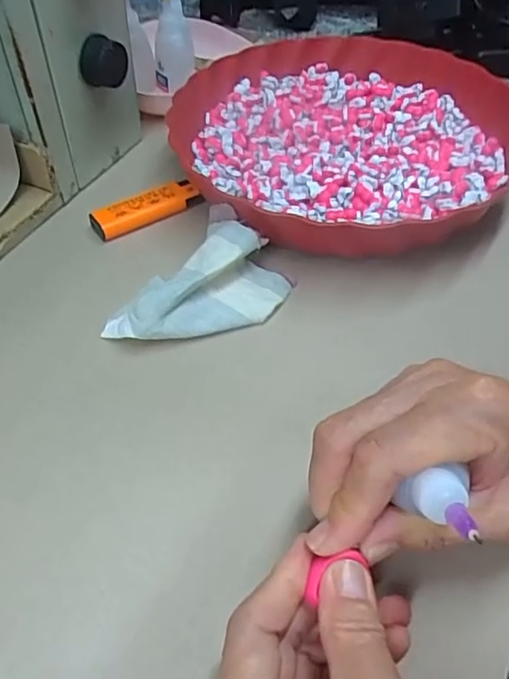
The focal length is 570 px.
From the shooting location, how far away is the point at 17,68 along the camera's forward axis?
33.9 cm

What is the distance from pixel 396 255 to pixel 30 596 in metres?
0.274

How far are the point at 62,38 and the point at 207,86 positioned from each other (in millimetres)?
127

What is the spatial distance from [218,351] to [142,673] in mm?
162

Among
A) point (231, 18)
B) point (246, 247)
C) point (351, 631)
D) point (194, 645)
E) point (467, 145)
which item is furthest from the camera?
point (231, 18)

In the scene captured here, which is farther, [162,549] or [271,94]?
[271,94]

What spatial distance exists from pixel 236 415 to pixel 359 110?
0.287 meters

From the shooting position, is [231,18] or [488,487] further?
[231,18]

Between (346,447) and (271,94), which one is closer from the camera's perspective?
(346,447)

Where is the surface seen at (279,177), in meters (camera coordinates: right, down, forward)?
(0.018, -0.116, 0.417)

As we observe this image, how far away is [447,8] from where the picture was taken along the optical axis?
0.539 meters

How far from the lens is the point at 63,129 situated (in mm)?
382

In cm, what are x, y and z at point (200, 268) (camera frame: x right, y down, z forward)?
(-3.1, -4.1, 33.2)

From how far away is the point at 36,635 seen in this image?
23.0cm

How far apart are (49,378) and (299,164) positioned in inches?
8.95

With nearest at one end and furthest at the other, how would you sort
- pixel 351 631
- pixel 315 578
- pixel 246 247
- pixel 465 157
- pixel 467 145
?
pixel 351 631 < pixel 315 578 < pixel 246 247 < pixel 465 157 < pixel 467 145

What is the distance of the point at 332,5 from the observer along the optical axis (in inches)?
26.90

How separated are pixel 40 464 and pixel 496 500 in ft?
0.663

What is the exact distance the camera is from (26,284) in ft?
1.157

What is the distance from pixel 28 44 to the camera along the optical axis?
337mm

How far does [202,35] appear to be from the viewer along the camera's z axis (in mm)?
564

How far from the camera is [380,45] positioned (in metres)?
0.483

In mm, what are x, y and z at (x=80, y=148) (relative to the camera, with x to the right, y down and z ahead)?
(-124, -136, 408)
